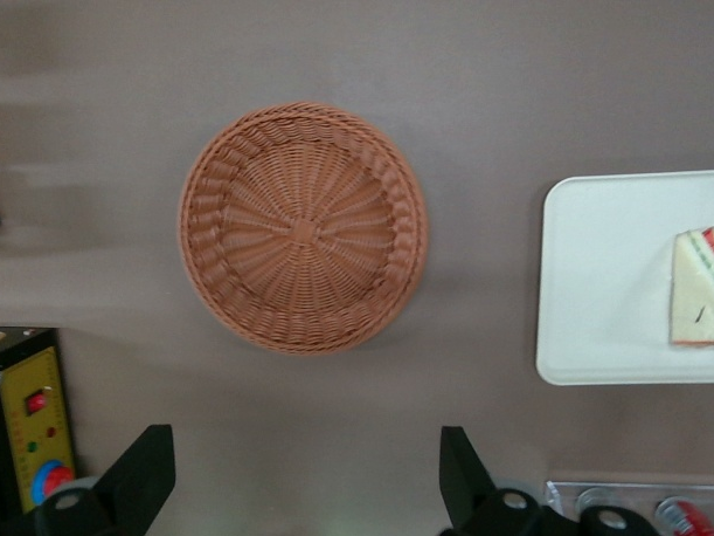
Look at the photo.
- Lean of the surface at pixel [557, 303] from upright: 90 deg
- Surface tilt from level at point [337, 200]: 2 deg
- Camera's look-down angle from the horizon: 79 deg
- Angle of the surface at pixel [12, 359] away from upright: 3 deg
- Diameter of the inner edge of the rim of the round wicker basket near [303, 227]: 27.5 centimetres
